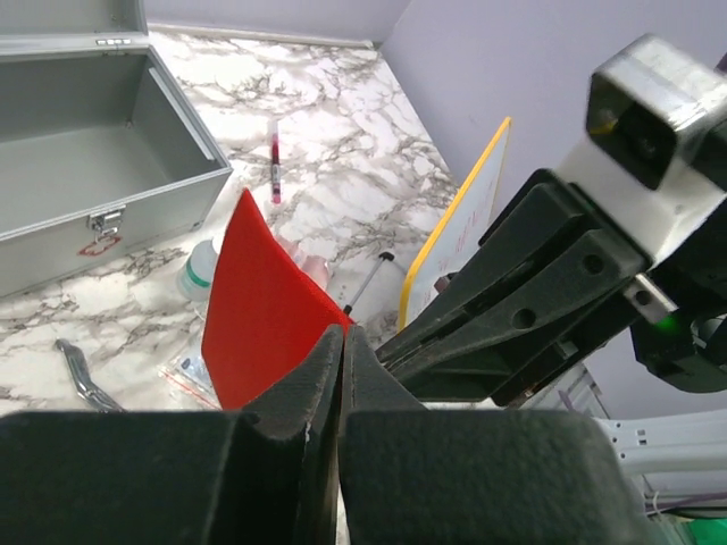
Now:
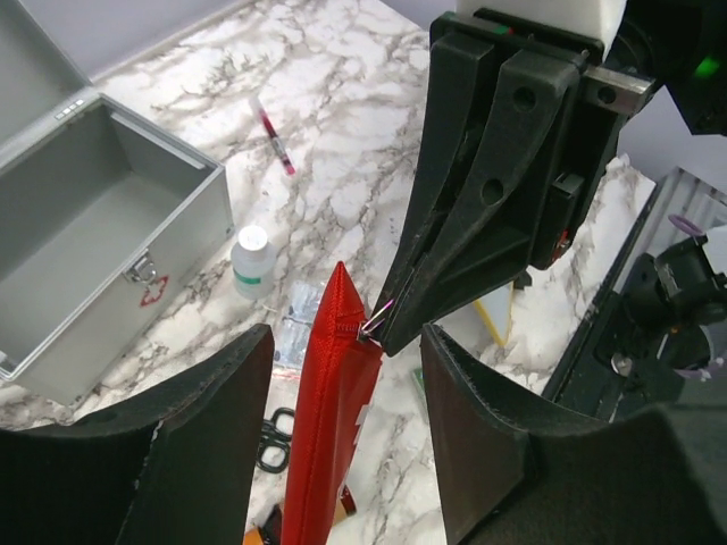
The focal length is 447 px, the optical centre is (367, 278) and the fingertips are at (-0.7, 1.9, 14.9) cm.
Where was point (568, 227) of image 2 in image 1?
[541, 382]
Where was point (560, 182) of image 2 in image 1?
[561, 342]
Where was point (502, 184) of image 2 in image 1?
[535, 318]
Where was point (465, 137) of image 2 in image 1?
[520, 265]
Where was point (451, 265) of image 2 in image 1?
[451, 359]
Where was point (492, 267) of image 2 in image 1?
[461, 380]
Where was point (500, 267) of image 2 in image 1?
[468, 384]
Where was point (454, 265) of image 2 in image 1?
[451, 361]
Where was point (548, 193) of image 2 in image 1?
[550, 346]
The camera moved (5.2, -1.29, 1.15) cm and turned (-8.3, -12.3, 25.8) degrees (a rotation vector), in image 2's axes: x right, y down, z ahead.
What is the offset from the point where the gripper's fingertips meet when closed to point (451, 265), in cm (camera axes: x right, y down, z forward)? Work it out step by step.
Match in image 1: (451, 359)
Lens distortion: small
Without the rotation = (451, 359) rotated by (8.3, 12.3, -25.8) degrees = (566, 229)
Parallax in x = 566 - 451 = 115 px
Pixels from centre = 566 - 367 = 199 px
Depth = (focal length · move right - pixels from centre · move ahead) / parallax = (447 · 5.2 - 199 · 1.15) / 115 = (2324.4 - 228.85) / 115 = 2095.55 / 115 = 18.2 cm
Right of the camera = (x - centre x) · depth / focal length = (451 - 367) · 18.2 / 447 = 3.4 cm
Down from the camera = (y - centre y) · depth / focal length = (265 - 278) · 18.2 / 447 = -0.5 cm
From the fingertips = (right, down, depth) - fingertips = (3.4, -0.5, 18.2) - (-0.7, 1.9, 14.9) = (4.1, -2.4, 3.3) cm
Would the fingertips close on that exact spot? no
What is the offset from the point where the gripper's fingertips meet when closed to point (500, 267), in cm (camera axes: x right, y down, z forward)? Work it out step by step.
Match in image 1: (468, 384)
Lens distortion: small
Without the rotation = (468, 384) rotated by (8.3, 12.3, -25.8) degrees = (595, 245)
Parallax in x = 595 - 500 = 95 px
Pixels from centre = 595 - 367 = 228 px
Depth = (focal length · move right - pixels from centre · move ahead) / parallax = (447 · 5.2 - 228 · 1.15) / 95 = (2324.4 - 262.2) / 95 = 2062.2 / 95 = 21.7 cm
Right of the camera = (x - centre x) · depth / focal length = (500 - 367) · 21.7 / 447 = 6.5 cm
Down from the camera = (y - centre y) · depth / focal length = (267 - 278) · 21.7 / 447 = -0.5 cm
From the fingertips = (right, down, depth) - fingertips = (6.5, -0.5, 21.7) - (-0.7, 1.9, 14.9) = (7.2, -2.4, 6.8) cm
Would the fingertips close on that exact spot? no
